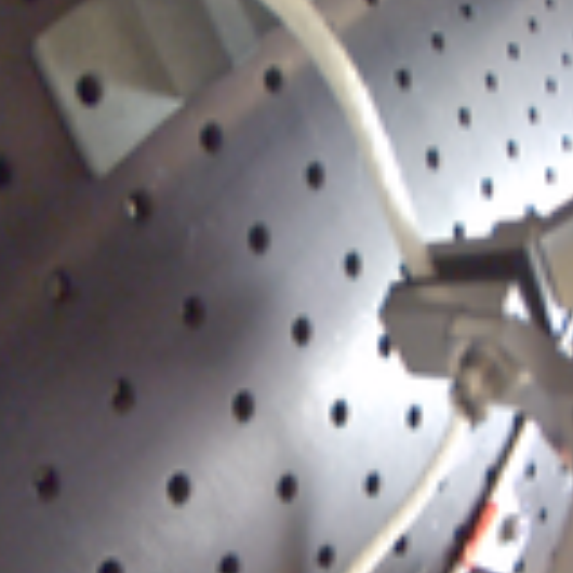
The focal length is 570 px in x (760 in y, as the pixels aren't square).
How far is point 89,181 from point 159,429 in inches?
1.95

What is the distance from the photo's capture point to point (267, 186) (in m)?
0.159

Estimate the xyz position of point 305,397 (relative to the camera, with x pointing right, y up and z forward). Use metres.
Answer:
(0.006, -0.025, 0.166)

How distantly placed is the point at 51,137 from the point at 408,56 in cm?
12.5

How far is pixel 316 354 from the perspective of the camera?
0.169m

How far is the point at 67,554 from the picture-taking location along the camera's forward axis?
0.125 metres

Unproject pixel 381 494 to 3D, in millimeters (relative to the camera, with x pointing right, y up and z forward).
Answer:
(32, -53, 185)

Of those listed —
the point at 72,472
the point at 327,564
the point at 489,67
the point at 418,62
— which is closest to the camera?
the point at 72,472

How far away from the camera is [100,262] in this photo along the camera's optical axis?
0.430ft

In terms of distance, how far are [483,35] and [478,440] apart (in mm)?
126

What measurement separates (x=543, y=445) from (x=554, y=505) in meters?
0.030

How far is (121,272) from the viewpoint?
13.4 centimetres

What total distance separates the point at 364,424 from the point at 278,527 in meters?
0.039

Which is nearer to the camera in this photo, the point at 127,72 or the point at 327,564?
the point at 127,72

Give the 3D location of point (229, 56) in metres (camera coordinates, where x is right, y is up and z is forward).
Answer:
(-0.012, 0.037, 0.119)

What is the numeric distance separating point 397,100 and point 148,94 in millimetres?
92

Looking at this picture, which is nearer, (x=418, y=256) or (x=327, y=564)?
(x=418, y=256)

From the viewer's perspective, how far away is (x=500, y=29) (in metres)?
0.228

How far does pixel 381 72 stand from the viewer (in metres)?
0.185

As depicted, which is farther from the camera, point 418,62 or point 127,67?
point 418,62

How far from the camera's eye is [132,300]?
13.6cm

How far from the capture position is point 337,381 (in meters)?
0.174

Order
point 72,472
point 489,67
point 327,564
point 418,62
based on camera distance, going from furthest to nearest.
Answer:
1. point 489,67
2. point 418,62
3. point 327,564
4. point 72,472
